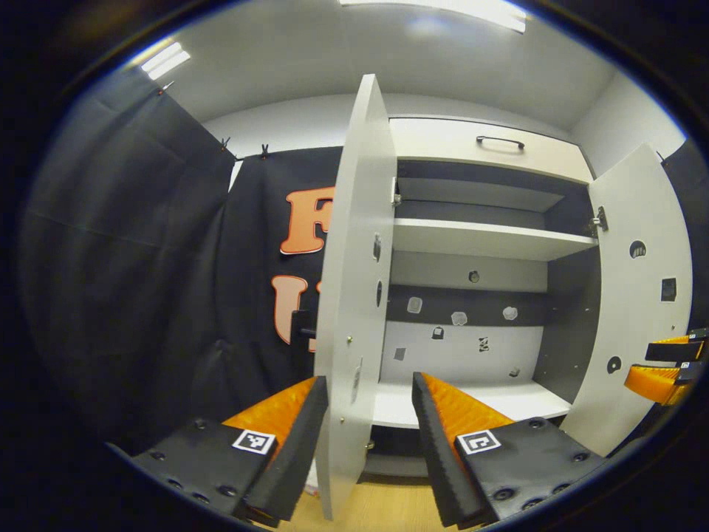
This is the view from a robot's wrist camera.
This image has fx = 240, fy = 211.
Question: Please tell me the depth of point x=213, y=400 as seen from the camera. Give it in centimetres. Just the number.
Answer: 66

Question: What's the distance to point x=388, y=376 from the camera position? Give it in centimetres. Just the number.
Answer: 64

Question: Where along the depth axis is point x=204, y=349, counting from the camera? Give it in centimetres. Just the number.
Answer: 74

